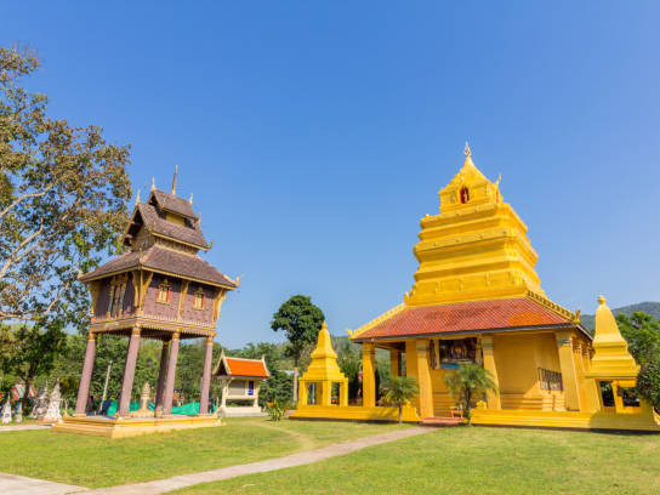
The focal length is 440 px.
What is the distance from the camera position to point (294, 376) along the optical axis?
1840 inches

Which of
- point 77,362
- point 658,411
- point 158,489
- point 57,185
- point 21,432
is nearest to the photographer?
point 158,489

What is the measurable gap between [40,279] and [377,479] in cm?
2829

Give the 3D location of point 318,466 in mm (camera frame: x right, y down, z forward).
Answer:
(-261, 5104, 10220)

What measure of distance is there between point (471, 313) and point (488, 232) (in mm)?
5654

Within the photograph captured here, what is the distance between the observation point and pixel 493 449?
1193 cm

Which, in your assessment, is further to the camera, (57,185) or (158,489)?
(57,185)

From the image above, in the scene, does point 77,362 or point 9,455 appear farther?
point 77,362

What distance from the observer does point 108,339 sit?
42.8 m

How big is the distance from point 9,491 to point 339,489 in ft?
20.6

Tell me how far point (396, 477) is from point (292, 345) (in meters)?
41.1

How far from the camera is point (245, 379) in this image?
131ft

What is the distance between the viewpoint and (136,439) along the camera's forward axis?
53.4ft

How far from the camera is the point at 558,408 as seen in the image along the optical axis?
22.0 m

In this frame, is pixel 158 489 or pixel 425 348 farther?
pixel 425 348

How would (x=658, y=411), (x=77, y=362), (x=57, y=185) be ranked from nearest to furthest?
(x=658, y=411) < (x=57, y=185) < (x=77, y=362)

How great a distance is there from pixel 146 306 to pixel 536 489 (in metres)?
17.1

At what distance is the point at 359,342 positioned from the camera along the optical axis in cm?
2329

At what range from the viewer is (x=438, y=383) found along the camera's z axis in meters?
22.8

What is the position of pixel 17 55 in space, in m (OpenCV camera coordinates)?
(-18.93, -11.66, 27.09)

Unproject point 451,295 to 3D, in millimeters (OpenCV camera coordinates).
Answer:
(6889, 2706, 24534)

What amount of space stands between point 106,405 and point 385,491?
27348mm

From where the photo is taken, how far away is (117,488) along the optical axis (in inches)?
344
